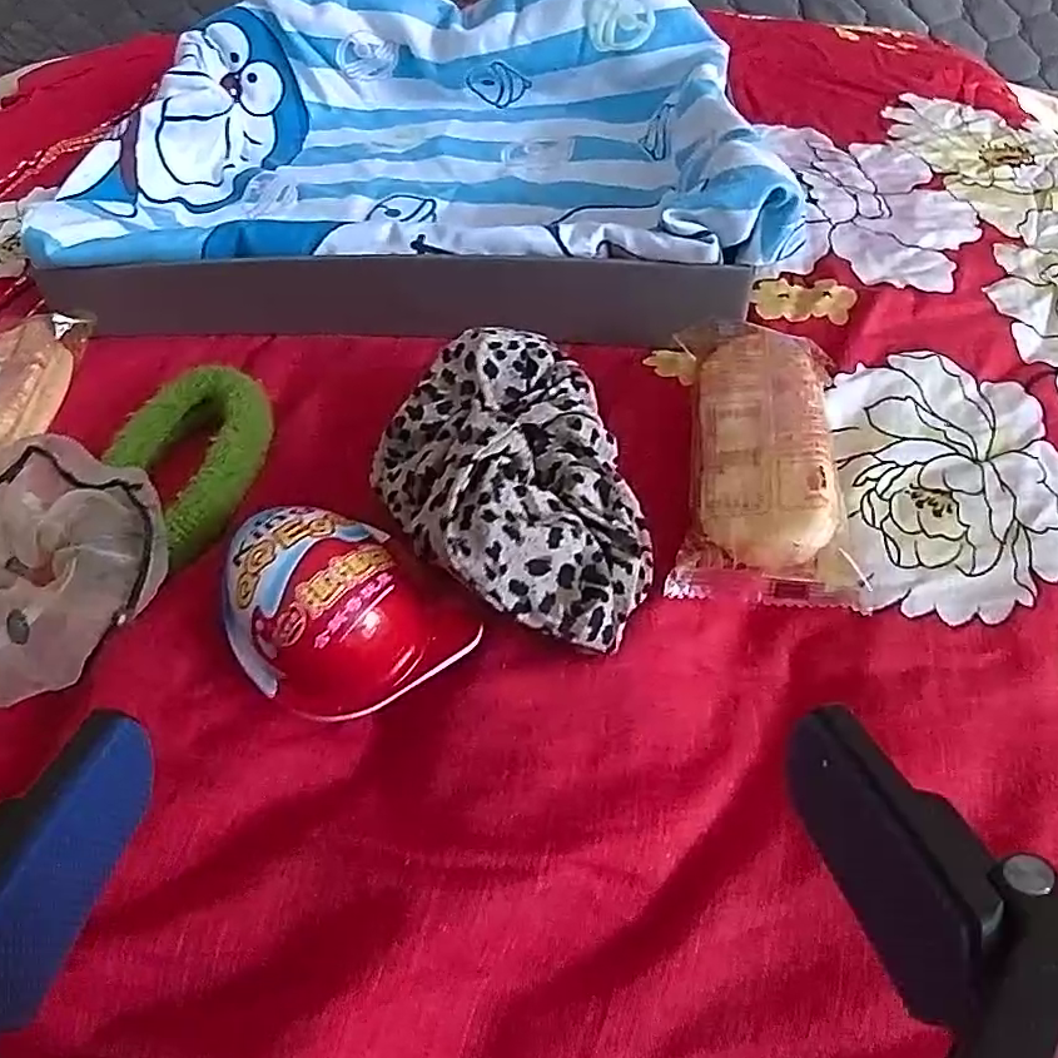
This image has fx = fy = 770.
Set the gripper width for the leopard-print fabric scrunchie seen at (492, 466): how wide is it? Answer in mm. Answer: 83 mm or so.
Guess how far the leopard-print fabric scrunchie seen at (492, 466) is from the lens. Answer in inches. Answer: It's 7.1 in away.
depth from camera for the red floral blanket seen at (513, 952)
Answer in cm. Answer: It's about 14.2 cm away.
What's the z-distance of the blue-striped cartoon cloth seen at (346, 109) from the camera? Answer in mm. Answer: It's roughly 390 mm from the lens.
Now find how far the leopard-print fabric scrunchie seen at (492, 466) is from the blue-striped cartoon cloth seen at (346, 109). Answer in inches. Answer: 12.0 in
